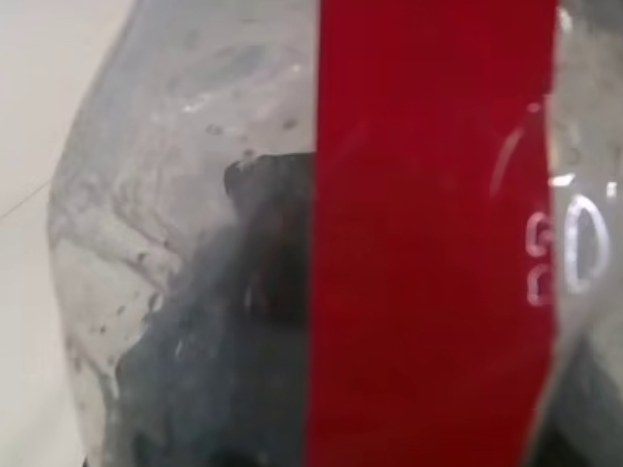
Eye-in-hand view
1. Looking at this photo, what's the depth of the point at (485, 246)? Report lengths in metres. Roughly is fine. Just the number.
0.08
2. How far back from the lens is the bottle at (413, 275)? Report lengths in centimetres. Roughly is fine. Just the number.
8
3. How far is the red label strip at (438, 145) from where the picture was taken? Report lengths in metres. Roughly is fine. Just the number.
0.08
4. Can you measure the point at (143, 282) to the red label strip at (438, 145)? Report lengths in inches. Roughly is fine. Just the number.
5
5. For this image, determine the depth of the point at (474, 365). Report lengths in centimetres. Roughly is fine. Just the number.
8
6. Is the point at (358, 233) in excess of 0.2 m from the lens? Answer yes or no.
no
